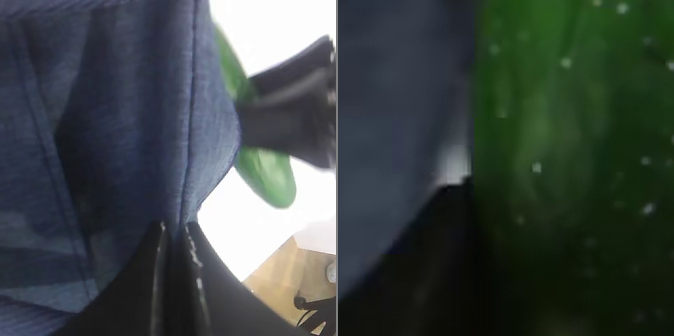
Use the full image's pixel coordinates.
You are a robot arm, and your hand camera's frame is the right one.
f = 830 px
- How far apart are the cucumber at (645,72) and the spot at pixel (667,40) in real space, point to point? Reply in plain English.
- The straight-line distance between the cucumber at (645,72) and the spot at pixel (667,40) is 0.004 meters.
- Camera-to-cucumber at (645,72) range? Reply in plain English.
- The photo places the cucumber at (645,72) at a depth of 0.094 meters.
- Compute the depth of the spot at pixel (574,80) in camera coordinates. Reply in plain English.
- The distance from the camera to the spot at pixel (574,80) is 0.096 meters.
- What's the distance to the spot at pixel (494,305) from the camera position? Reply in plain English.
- The distance between the lens and the spot at pixel (494,305) is 0.110 meters.
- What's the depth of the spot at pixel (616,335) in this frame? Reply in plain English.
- The z-distance from the camera to the spot at pixel (616,335) is 0.102 meters.
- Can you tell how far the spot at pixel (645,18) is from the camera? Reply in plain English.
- From the viewpoint of this photo, the spot at pixel (645,18) is 0.093 meters away.
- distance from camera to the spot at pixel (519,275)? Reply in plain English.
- From the look of it, the spot at pixel (519,275) is 0.105 meters from the camera.
